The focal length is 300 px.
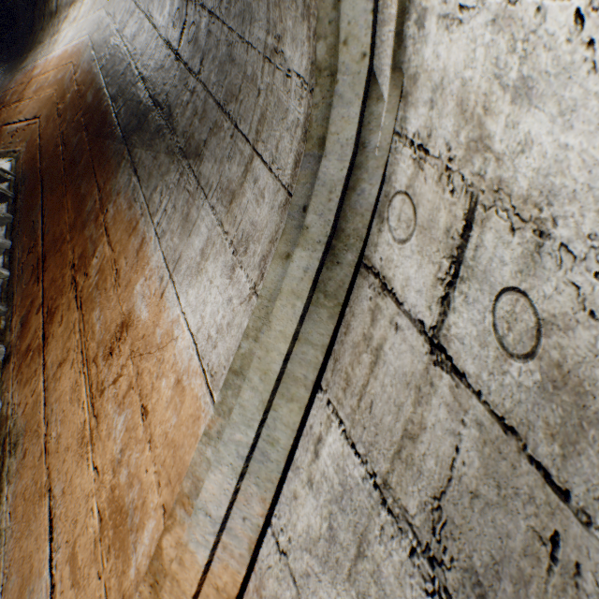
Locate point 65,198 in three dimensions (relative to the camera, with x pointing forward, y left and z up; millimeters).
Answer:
(1885, 1470, 633)

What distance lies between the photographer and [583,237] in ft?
1.62

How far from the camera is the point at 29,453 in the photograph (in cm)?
122

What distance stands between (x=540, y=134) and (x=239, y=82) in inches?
46.9

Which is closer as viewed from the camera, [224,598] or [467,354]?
[467,354]

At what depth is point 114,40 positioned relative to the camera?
2.46 meters

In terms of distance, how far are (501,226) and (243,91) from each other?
116cm

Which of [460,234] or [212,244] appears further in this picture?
[212,244]

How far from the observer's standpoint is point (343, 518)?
0.63 m

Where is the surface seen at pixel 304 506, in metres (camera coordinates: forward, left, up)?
(0.67, -0.01, -0.47)

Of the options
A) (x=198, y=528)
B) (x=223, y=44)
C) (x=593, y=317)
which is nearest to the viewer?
(x=593, y=317)

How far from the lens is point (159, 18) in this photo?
2.03 meters

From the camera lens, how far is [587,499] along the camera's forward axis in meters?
0.47

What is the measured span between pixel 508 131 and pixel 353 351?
54 cm

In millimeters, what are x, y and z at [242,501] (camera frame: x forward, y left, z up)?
(704, 133, -474)

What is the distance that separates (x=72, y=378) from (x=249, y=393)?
95 cm

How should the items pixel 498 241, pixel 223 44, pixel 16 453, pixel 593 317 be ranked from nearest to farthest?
pixel 593 317
pixel 498 241
pixel 16 453
pixel 223 44

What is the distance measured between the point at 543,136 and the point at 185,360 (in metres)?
1.04

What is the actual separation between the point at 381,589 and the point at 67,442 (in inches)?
46.1

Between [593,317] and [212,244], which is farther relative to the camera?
[212,244]

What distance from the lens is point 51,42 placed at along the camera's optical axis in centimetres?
364

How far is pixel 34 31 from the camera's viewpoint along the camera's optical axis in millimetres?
4312

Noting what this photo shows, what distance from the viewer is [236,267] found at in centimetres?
101
